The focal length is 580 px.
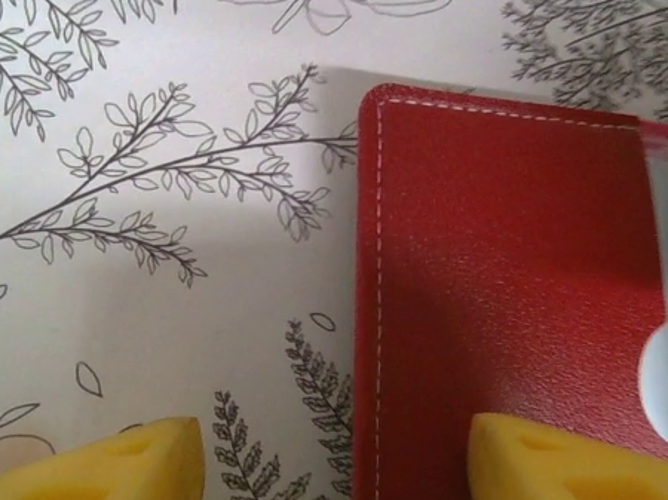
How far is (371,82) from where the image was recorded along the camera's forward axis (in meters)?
0.117

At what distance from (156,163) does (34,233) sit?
0.025 metres

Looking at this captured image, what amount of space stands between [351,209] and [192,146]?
3.3 centimetres

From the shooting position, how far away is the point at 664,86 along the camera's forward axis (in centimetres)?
12.7

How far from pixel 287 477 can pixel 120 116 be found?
0.074 meters

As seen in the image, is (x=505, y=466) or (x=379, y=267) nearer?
(x=505, y=466)

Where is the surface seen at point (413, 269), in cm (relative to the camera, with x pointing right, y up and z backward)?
(1.4, -0.3, -10.4)

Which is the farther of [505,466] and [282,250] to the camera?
[282,250]

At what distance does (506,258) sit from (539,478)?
0.150 feet

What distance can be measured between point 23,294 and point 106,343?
0.056 feet

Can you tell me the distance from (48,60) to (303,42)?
0.049 meters

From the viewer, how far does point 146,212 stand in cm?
10.7

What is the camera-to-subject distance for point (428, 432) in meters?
0.100

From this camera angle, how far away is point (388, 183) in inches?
4.13

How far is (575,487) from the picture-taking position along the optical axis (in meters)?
0.071

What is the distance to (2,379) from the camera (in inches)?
3.92

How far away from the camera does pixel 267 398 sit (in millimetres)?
106

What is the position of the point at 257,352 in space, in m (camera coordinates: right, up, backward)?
(-0.014, -0.019, -0.107)

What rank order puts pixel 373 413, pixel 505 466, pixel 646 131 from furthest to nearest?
pixel 646 131, pixel 373 413, pixel 505 466

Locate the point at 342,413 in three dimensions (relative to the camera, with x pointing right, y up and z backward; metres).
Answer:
(0.001, -0.030, -0.108)

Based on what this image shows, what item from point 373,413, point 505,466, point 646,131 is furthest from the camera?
point 646,131

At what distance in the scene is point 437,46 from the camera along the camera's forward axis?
120mm

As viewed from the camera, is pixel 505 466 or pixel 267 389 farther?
pixel 267 389
